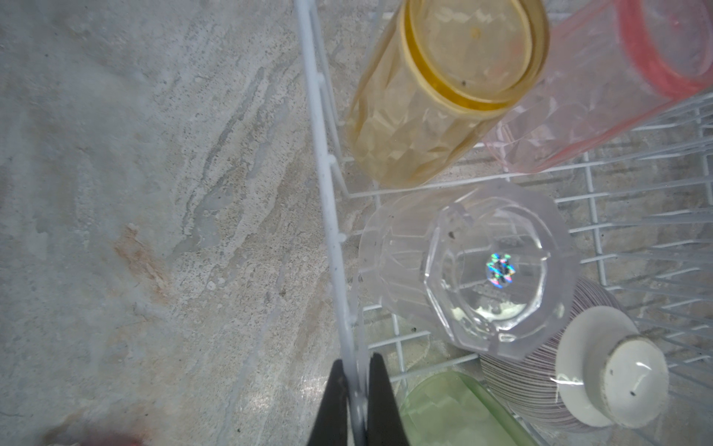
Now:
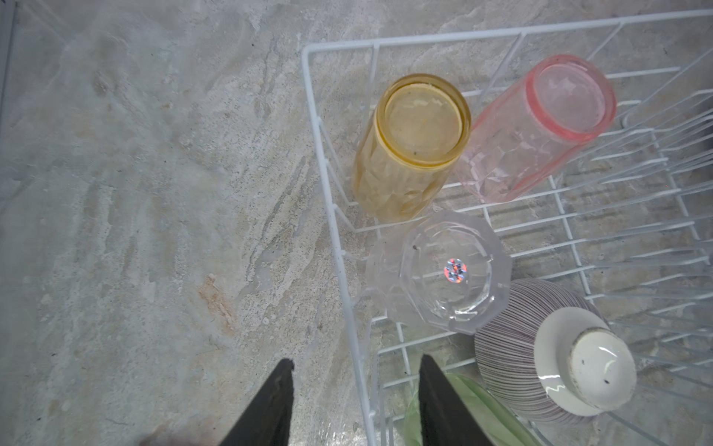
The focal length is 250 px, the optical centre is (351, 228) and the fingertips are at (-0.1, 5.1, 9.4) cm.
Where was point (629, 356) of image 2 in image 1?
[663, 367]
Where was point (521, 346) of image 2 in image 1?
[541, 349]
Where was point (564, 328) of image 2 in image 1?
[595, 333]
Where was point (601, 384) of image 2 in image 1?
[627, 397]
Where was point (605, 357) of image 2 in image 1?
[640, 371]
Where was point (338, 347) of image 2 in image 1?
[305, 317]
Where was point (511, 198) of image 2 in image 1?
[542, 169]
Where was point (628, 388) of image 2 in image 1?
[657, 403]
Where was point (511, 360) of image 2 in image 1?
[526, 364]
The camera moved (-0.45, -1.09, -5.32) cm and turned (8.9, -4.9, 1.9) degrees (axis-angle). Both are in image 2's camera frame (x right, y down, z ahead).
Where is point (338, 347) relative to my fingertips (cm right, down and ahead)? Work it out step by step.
Same point in image 1: (305, 317)
Lens distortion: small, but non-square pixels can throw off triangulation
Estimated depth ≈ 23.6 cm
Right of the camera ≈ -1.2 cm
Down from the camera ≈ 10.5 cm
From the fingertips = (right, down, depth) - fingertips = (-1.2, 10.5, 23.6) - (-0.1, 5.1, 9.4) = (-1.1, 5.4, 14.2) cm
Between the fingers? no
